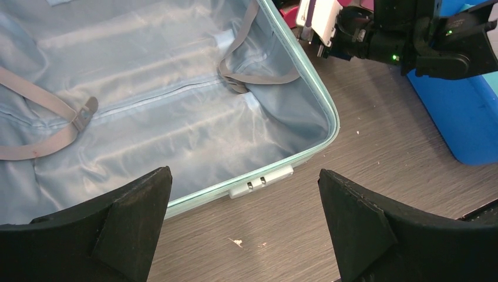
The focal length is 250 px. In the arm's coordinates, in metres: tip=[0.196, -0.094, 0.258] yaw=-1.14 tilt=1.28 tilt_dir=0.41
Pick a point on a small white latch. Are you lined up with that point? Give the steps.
Small white latch: at (281, 173)
Going straight down, the gripper lands at: (234, 220)
Offset right in the image ≈ 0.053 m
Offset up in the image ≈ 0.044 m
Image right, in the arm's axes = (cos(yaw), sin(yaw)) = (cos(-1.14), sin(-1.14)) = (0.418, -0.909)
Image up, in the arm's axes = (-sin(yaw), cos(yaw)) = (0.909, 0.418)
Move = offset right × image right + offset up × image up = 0.053 × (0.418, -0.909) + 0.044 × (0.909, 0.418) = (0.062, -0.030) m
New position = tip + move = (0.196, -0.094) + (0.062, -0.030) = (0.258, -0.124) m
Length of the move = √(0.062² + (-0.030)²) = 0.069 m
Lined up (within 0.02 m)? 0.069 ≥ 0.02, so no
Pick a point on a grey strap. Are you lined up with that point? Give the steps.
Grey strap: at (32, 151)
Going straight down, the gripper lands at: (234, 220)
Offset right in the image ≈ -0.283 m
Offset up in the image ≈ 0.086 m
Image right, in the arm's axes = (cos(yaw), sin(yaw)) = (cos(-1.14), sin(-1.14)) = (0.418, -0.909)
Image up, in the arm's axes = (-sin(yaw), cos(yaw)) = (0.909, 0.418)
Move = offset right × image right + offset up × image up = -0.283 × (0.418, -0.909) + 0.086 × (0.909, 0.418) = (-0.040, 0.293) m
New position = tip + move = (0.196, -0.094) + (-0.040, 0.293) = (0.156, 0.199) m
Length of the move = √((-0.040)² + 0.293²) = 0.296 m
Lined up (within 0.02 m)? 0.296 ≥ 0.02, so no
